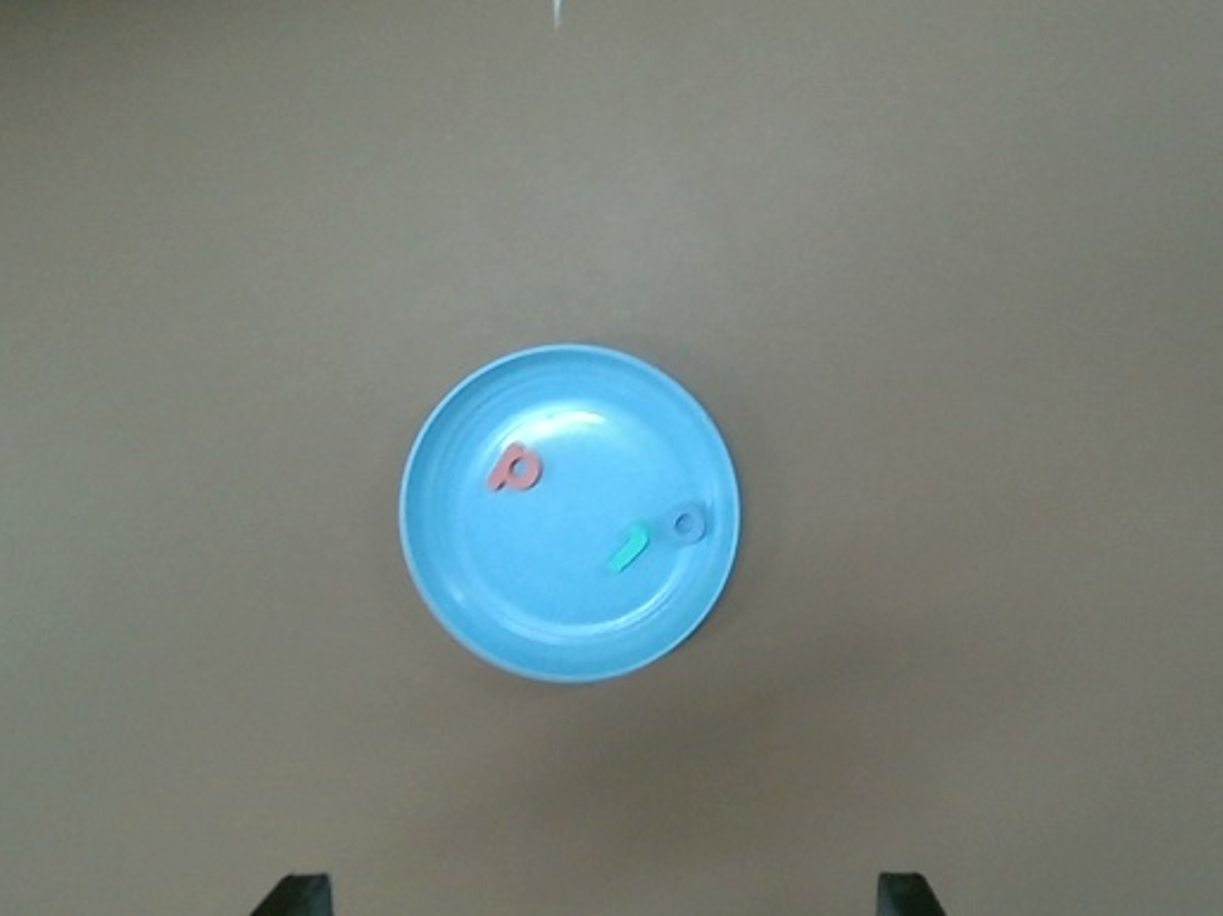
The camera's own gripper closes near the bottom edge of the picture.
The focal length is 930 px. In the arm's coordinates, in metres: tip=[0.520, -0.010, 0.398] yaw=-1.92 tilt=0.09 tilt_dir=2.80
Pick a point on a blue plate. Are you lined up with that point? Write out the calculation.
Blue plate: at (543, 610)
Where the gripper would land: (649, 528)
Gap right in the picture ≈ -0.065 m
Gap up in the picture ≈ -0.049 m
Picture right, in the arm's axes = (cos(yaw), sin(yaw)) = (cos(-1.92), sin(-1.92)) = (-0.342, -0.940)
Picture up, in the arm's axes = (-sin(yaw), cos(yaw)) = (0.940, -0.342)
Move = gap right × picture right + gap up × picture up = -0.065 × (-0.342, -0.940) + (-0.049) × (0.940, -0.342) = (-0.024, 0.078) m
Target = tip + move = (0.520, -0.010) + (-0.024, 0.078) = (0.496, 0.068) m
Distance to move = √((-0.024)² + 0.078²) = 0.082 m
Lined up (within 0.02 m)? 0.082 ≥ 0.02, so no
